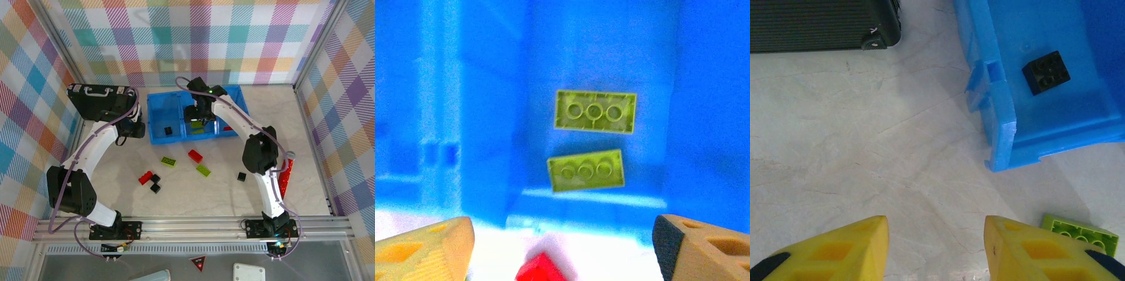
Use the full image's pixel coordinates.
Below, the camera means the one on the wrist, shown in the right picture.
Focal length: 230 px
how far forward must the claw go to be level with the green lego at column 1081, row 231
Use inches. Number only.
3.6
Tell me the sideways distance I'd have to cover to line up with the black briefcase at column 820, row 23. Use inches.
left 3.6
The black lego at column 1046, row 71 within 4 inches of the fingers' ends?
No
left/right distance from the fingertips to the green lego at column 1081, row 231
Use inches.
right 5.7
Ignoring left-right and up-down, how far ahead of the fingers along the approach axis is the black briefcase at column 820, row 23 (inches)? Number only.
5.4
